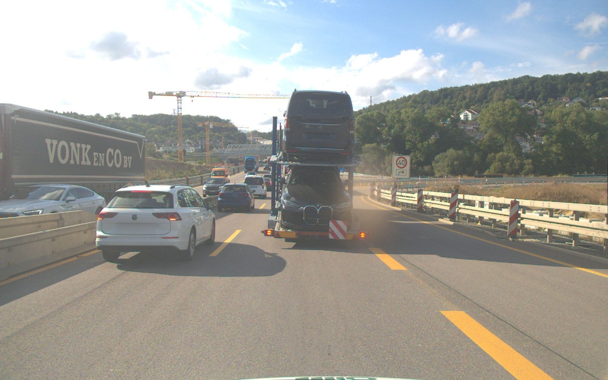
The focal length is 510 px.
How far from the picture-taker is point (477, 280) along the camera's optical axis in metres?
8.54

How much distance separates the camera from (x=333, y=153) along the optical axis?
1294 cm

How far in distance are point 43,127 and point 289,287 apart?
15.9m

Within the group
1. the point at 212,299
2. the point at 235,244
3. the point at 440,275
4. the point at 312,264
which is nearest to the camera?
the point at 212,299

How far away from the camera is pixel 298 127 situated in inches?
505

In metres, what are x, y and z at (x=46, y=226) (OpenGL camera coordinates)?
(-5.64, -0.81, -10.96)

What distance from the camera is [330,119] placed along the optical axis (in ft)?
42.0

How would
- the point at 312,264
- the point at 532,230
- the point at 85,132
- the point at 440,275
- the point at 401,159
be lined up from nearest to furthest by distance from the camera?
the point at 440,275
the point at 312,264
the point at 532,230
the point at 85,132
the point at 401,159

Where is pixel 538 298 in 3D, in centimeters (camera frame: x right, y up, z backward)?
(324, -150, -722)

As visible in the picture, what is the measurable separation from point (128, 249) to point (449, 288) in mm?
5408

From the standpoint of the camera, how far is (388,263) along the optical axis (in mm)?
10151

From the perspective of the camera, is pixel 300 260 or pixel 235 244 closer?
pixel 300 260

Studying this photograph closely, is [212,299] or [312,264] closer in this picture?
[212,299]

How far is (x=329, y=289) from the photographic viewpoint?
7615 mm

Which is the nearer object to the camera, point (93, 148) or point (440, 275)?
point (440, 275)

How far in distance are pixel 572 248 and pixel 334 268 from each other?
23.4ft

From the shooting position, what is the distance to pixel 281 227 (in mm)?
12686

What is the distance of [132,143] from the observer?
1151 inches

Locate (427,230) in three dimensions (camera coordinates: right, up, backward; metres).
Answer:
(4.20, -1.46, -18.05)

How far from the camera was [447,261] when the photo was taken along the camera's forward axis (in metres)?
10.8

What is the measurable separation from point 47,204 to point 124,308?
1002cm

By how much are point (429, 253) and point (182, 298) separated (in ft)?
22.1

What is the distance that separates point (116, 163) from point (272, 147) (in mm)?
14343
